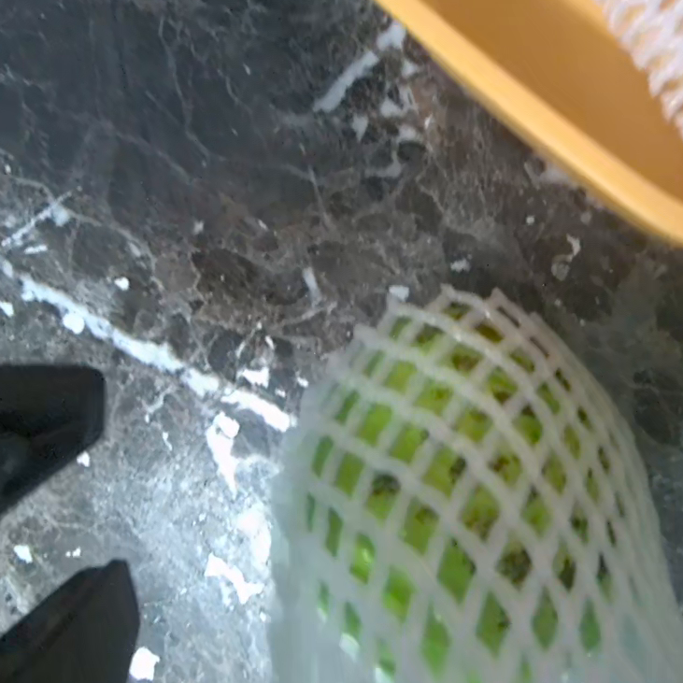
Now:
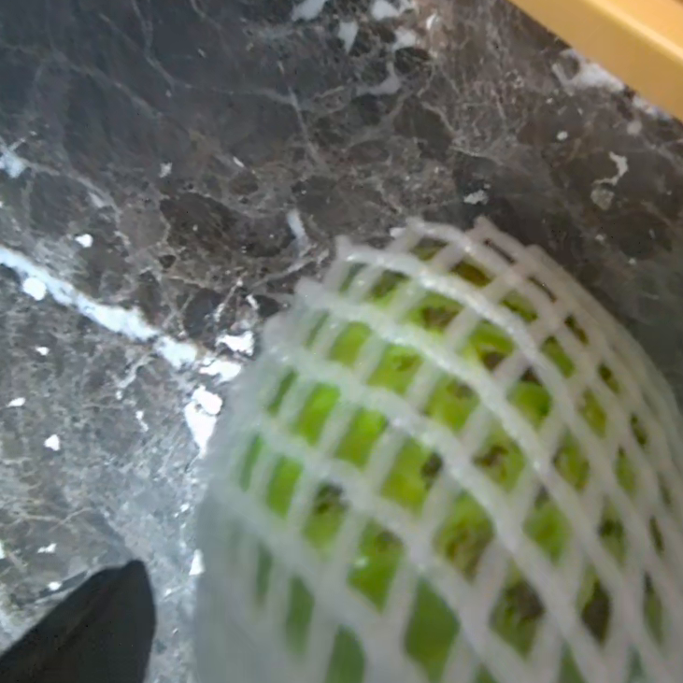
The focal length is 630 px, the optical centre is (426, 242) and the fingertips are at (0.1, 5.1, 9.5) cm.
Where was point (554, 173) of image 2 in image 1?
[523, 249]
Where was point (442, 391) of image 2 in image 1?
[466, 415]
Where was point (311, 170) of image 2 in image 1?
[325, 235]
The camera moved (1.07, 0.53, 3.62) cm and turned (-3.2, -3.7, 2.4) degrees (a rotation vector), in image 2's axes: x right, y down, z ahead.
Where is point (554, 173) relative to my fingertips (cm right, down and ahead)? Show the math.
In image 1: (523, 249)
Lens distortion: small, but non-square pixels can throw off triangulation
Estimated depth ≈ 14.9 cm
Right of the camera = (x - centre x) * depth / focal length = (554 - 426) * 14.9 / 630 = 3.0 cm
Down from the camera = (y - centre y) * depth / focal length = (173 - 242) * 14.9 / 630 = -1.6 cm
Offset = (right, down, depth) - fingertips = (3.0, -1.6, 14.9) - (0.1, 5.1, 9.5) = (2.9, -6.7, 5.4) cm
Between the fingers? no
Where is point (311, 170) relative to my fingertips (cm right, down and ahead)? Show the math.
In image 1: (325, 235)
Lens distortion: small
Without the rotation = (325, 235) rotated by (3.2, 3.7, -2.4) degrees = (365, 203)
Parallax in x = 365 - 311 = 54 px
Pixels from centre = 365 - 426 = -61 px
Depth = (focal length * move right - pixels from centre * move ahead) / parallax = (630 * 1.07 - (-61) * 3.62) / 54 = (674.1 - (-220.82)) / 54 = 894.92 / 54 = 16.6 cm
Right of the camera = (x - centre x) * depth / focal length = (311 - 426) * 16.6 / 630 = -3.0 cm
Down from the camera = (y - centre y) * depth / focal length = (170 - 242) * 16.6 / 630 = -1.9 cm
Offset = (right, down, depth) - fingertips = (-3.0, -1.9, 16.6) - (0.1, 5.1, 9.5) = (-3.1, -7.0, 7.1) cm
Between the fingers? no
